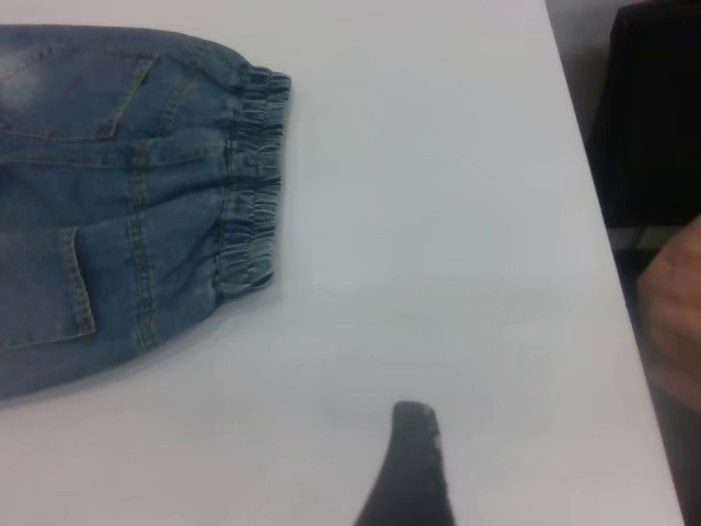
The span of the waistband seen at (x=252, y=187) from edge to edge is 0.041 m.
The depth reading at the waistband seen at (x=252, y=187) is 0.509 m.
